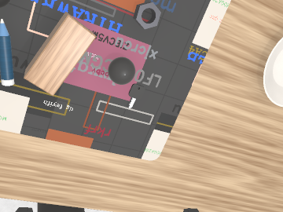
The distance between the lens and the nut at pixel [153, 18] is 420 mm.
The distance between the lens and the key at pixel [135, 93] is 464 mm.
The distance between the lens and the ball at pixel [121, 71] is 405 mm.
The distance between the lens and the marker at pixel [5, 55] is 375 mm.
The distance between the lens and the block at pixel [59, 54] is 365 mm.
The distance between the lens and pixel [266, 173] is 627 mm.
